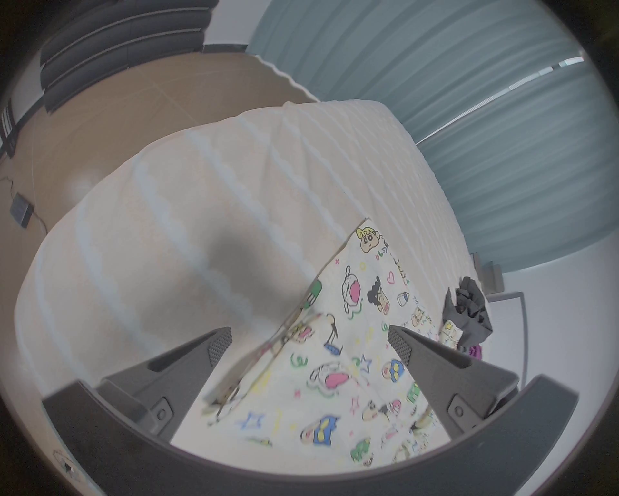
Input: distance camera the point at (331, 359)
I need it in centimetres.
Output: 15.4 cm
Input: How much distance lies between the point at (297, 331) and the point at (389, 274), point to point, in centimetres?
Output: 19.1 cm
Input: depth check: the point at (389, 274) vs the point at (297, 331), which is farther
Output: the point at (389, 274)
